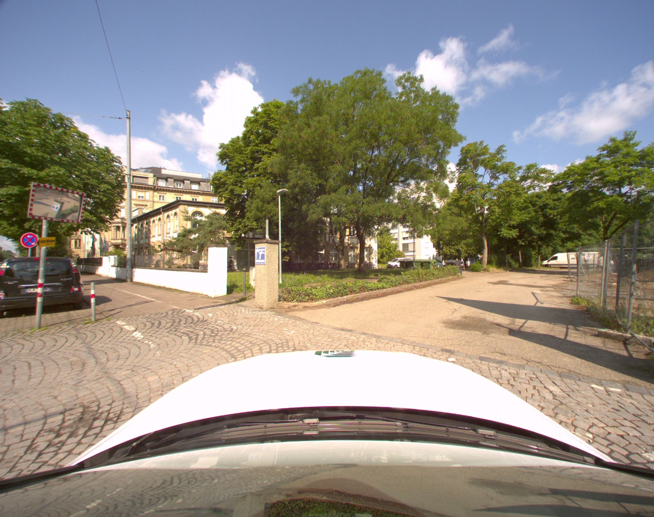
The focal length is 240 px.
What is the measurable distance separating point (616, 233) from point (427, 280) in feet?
216

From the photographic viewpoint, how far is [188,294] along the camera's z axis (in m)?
9.37

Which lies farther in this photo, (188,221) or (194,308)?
(188,221)

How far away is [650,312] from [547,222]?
1771 inches

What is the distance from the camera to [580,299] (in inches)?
274

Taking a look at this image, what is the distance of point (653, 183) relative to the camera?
1788cm

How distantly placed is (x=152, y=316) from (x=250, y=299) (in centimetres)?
283

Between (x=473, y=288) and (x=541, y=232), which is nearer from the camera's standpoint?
(x=473, y=288)

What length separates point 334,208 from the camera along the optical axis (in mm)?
12904

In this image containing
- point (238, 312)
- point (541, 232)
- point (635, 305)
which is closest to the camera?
point (635, 305)

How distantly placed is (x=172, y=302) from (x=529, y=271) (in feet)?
118

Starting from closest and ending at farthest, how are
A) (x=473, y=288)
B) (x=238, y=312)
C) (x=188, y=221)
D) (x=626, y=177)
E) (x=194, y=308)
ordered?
(x=238, y=312) < (x=194, y=308) < (x=473, y=288) < (x=626, y=177) < (x=188, y=221)

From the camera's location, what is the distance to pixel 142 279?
15.6 meters

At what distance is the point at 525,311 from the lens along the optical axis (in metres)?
6.83

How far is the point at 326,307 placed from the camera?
7.17m

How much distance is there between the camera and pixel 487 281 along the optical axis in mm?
16787

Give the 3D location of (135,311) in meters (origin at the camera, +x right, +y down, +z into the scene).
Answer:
(-5.31, 1.46, 6.62)

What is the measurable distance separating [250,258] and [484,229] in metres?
26.3

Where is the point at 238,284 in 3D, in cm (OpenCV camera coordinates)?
(-411, 121, 1086)

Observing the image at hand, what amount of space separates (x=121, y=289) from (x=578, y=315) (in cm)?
1647

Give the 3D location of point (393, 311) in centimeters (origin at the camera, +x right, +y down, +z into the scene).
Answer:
(168, 146, 663)

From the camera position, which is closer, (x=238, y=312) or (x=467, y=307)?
(x=238, y=312)

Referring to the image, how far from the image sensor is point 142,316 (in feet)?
20.3
